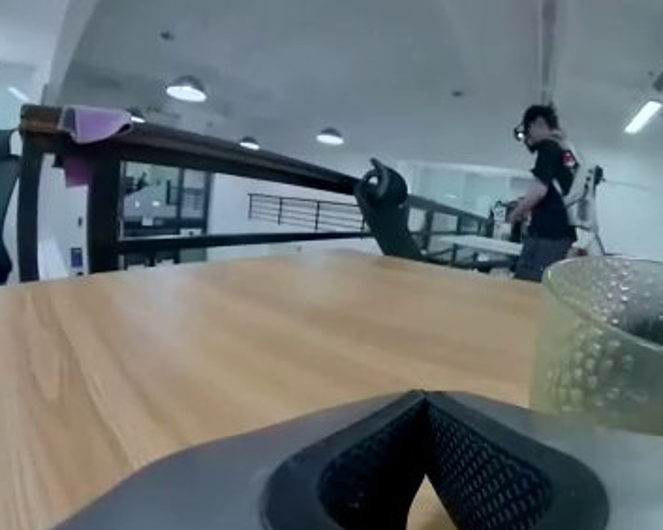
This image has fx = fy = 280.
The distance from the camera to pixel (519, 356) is 259 millimetres.
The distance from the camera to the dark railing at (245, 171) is 778 millimetres.
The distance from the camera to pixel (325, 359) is 258 millimetres.
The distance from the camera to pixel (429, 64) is 3555 millimetres.
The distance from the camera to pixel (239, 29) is 3337 millimetres.
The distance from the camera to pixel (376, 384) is 221 millimetres.
